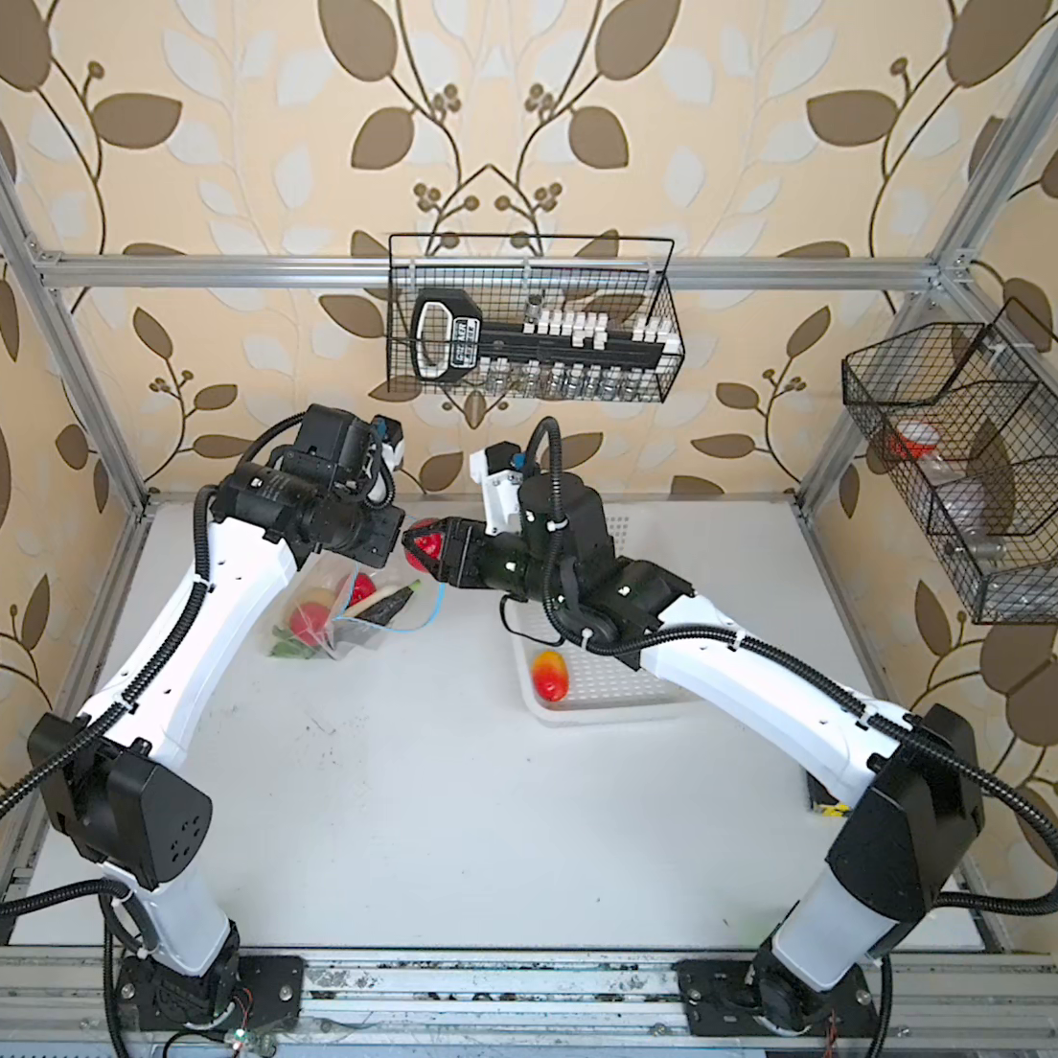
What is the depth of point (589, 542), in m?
0.590
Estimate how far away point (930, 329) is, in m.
0.826
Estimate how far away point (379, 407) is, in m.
1.112
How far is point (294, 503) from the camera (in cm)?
53.5
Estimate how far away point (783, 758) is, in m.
0.509
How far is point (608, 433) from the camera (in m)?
1.155
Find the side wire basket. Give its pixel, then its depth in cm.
(986, 445), 82.0 cm
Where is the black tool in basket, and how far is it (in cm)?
(552, 355), 84.4 cm
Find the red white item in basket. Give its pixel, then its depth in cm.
(917, 438), 81.7 cm
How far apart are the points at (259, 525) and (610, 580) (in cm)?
29.4
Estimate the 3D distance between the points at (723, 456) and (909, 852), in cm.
87.7
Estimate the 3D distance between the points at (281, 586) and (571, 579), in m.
0.240
